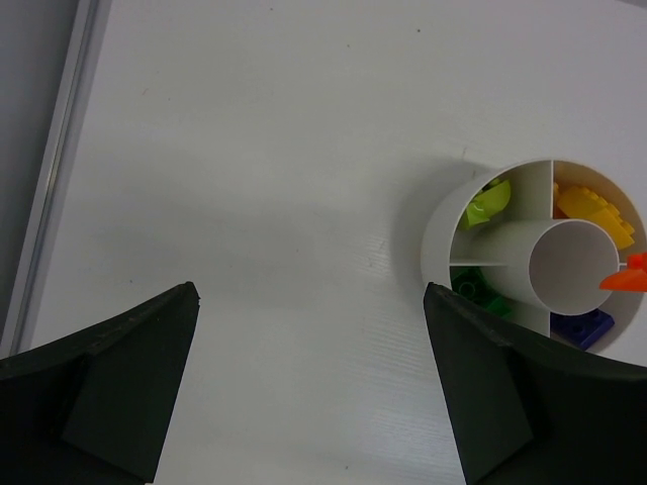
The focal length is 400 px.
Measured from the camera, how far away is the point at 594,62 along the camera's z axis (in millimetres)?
369

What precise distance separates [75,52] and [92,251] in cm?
17.9

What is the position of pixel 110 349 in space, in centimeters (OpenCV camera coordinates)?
(-5.0, 2.4, 9.0)

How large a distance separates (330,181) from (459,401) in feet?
0.88

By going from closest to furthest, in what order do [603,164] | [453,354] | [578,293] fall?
1. [453,354]
2. [578,293]
3. [603,164]

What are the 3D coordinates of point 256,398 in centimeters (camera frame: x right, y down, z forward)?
(-6.5, 14.2, 35.9)

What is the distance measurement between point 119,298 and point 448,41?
37.7 cm

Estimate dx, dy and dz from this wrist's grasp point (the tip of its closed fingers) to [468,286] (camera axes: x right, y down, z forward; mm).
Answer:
(121, 17, 171)

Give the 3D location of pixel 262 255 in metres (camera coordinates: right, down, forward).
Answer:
(-0.058, 0.011, 0.356)

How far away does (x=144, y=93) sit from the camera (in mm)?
347

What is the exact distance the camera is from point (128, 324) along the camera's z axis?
10.1cm

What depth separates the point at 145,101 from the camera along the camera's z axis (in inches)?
13.68

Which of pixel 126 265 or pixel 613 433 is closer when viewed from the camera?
pixel 613 433

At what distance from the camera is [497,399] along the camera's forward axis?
3.43 inches

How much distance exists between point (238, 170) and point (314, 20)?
0.15m

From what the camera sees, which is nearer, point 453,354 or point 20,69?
point 453,354

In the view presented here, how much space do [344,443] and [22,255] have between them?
338mm

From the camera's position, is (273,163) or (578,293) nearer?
(578,293)

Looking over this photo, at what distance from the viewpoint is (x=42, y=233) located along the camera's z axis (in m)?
0.35

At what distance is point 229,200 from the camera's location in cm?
35.4

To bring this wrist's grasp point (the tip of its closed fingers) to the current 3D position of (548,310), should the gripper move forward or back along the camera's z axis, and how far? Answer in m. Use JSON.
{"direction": "forward", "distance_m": 0.105}

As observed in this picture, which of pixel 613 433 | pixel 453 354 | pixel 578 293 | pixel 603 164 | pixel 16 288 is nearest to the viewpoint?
pixel 613 433

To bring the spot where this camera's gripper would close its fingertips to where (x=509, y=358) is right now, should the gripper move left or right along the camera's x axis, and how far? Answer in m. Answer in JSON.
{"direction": "right", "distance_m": 0.044}

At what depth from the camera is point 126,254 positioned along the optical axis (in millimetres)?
350

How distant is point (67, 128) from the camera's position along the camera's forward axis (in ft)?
1.15

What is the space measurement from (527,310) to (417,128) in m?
0.18

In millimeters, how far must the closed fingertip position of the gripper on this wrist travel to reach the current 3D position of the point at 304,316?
217
